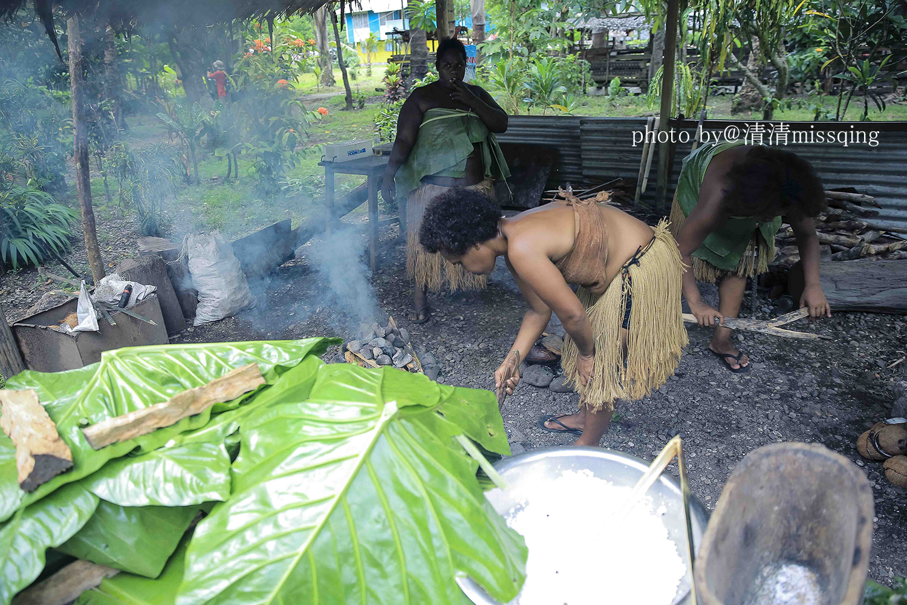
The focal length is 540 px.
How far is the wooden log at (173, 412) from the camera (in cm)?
114.2
